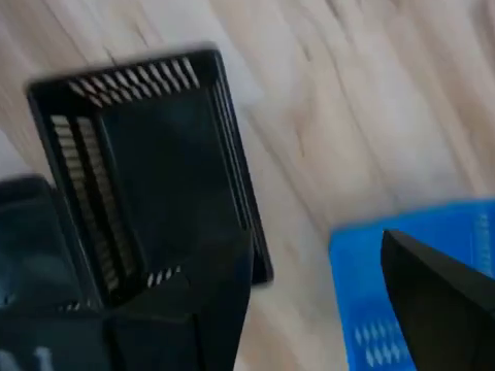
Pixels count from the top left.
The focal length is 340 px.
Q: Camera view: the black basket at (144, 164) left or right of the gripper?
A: left
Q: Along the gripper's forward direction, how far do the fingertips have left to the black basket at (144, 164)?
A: 15.0 cm
